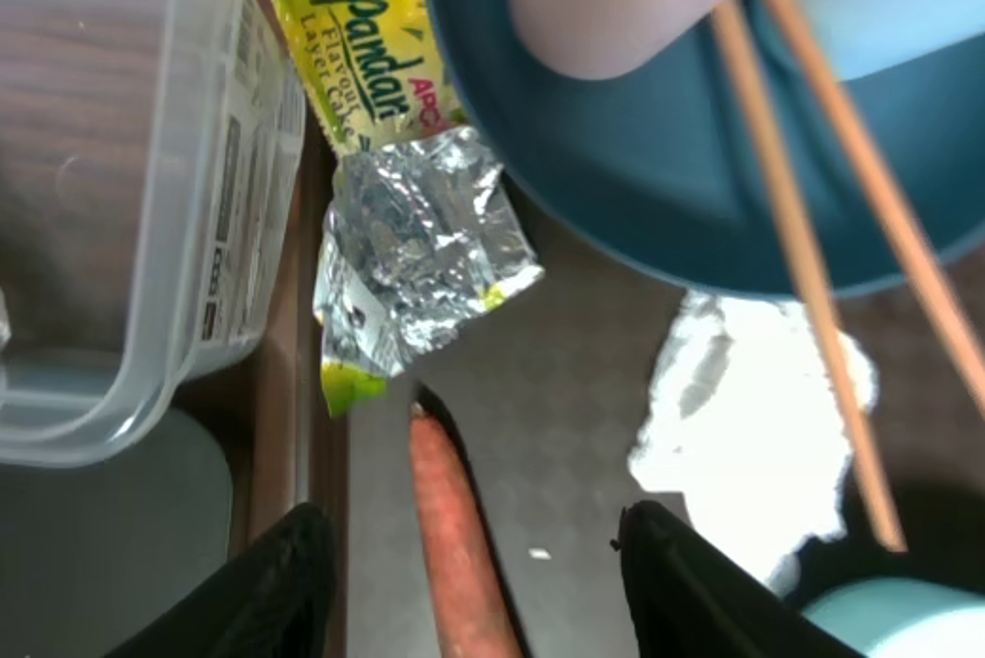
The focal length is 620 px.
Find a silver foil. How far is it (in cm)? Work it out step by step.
Location: (427, 258)
Edge pixels: (367, 152), (444, 344)
Size in the image = √((444 - 367)² + (344 - 152)²) = 207 px
Physical size ≈ 6.8 cm
Depth = focal length × physical size / size in the image = 620 × 6.8 / 207 = 20.4 cm
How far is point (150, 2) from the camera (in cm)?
21.2
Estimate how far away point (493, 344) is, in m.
0.216
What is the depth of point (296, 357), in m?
0.213
